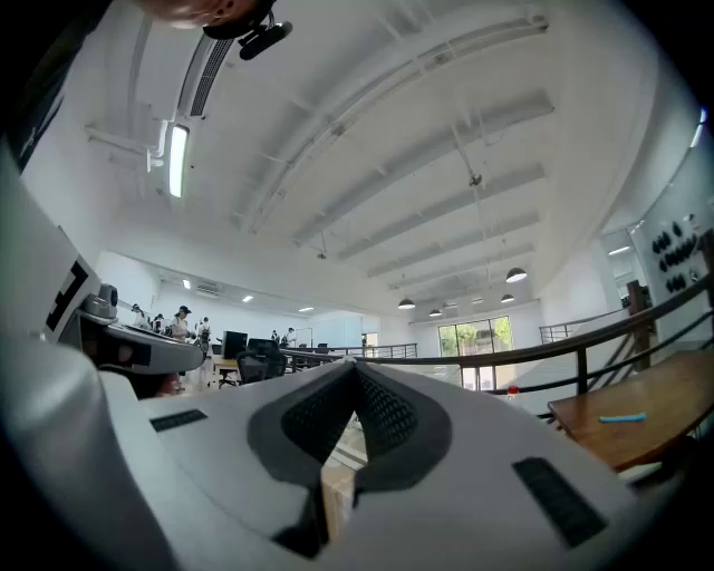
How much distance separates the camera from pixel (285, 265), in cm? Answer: 407.8 cm.
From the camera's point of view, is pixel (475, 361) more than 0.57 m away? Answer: Yep.
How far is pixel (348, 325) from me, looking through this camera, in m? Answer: 5.628 m.
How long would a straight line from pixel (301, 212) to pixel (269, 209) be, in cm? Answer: 67.6 cm.
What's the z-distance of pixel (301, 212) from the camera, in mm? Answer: 3197 mm.
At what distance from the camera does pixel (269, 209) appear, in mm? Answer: 2716 mm.
